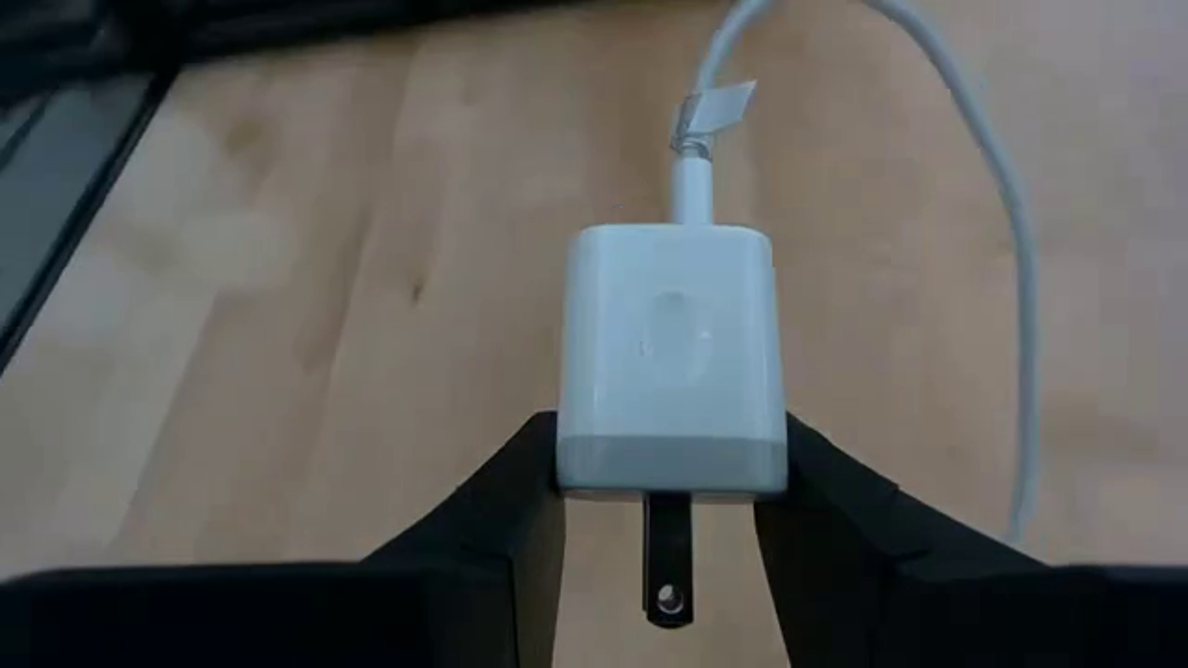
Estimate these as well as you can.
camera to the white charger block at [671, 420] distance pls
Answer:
Roughly 81 millimetres.
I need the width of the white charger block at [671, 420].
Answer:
Roughly 31 millimetres.
